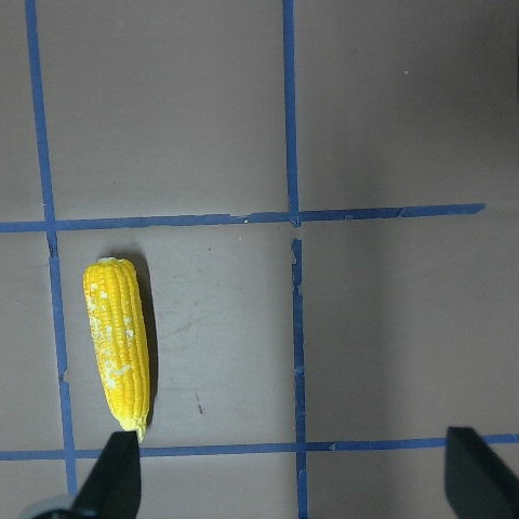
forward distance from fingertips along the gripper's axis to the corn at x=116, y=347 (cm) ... 30
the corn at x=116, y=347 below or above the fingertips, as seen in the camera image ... above
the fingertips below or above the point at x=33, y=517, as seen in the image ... above
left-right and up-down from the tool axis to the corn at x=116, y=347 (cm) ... left 14, down 6
